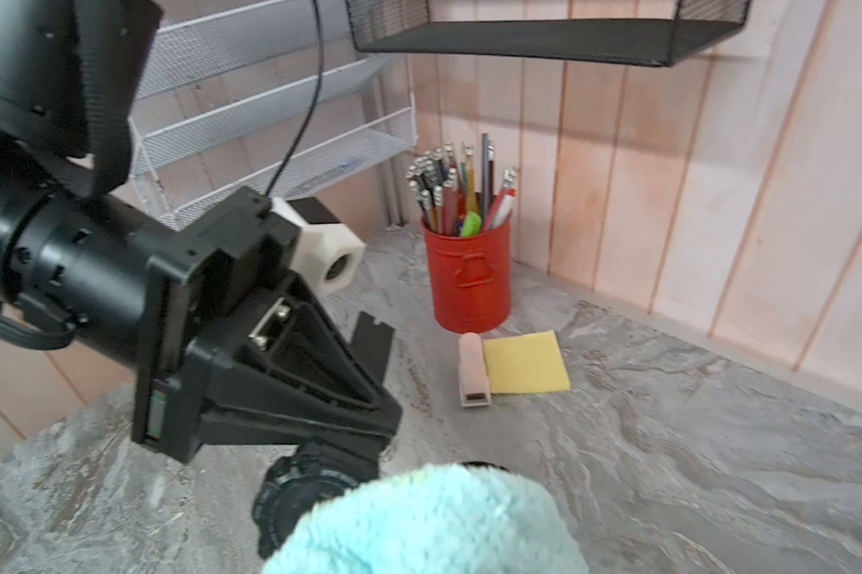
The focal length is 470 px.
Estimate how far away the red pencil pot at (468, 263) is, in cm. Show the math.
True span ≈ 8.7 cm
Edge pixels: (430, 282), (510, 274)
Span in pixels = √((510 - 430)² + (282 - 274)²) = 80 px
Distance = focal length × true span / span in pixels = 470 × 8.7 / 80 = 51.1 cm
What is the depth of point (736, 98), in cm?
40.0
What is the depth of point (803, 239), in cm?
40.7
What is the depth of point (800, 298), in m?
0.429
